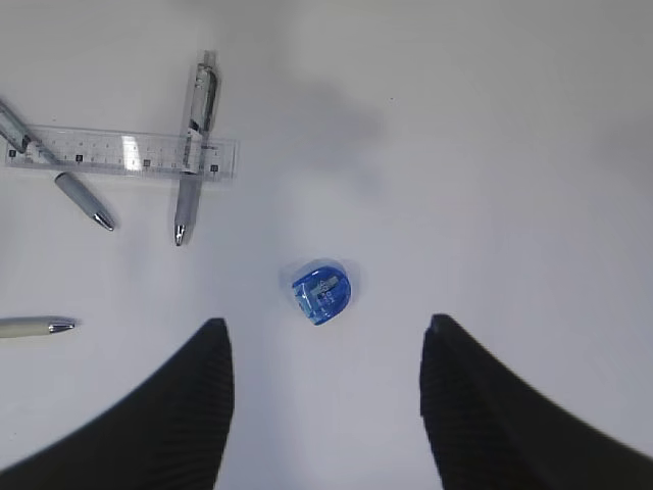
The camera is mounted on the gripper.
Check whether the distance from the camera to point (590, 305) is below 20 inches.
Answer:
Yes
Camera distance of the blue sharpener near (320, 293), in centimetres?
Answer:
Roughly 36.3 centimetres
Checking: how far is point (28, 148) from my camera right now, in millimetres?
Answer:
Roughly 378 millimetres
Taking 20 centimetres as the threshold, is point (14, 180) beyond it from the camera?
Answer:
Yes
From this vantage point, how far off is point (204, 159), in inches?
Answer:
Roughly 14.9 inches
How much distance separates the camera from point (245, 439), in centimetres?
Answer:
Roughly 37.3 centimetres
